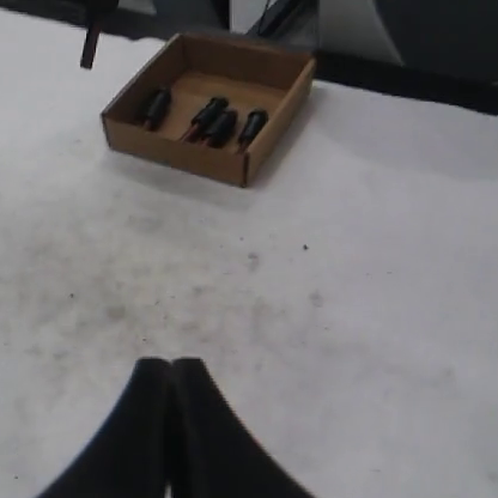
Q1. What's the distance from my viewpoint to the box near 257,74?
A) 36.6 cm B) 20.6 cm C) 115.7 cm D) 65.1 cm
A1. D) 65.1 cm

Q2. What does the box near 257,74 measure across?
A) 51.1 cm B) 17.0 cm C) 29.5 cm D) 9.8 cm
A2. B) 17.0 cm

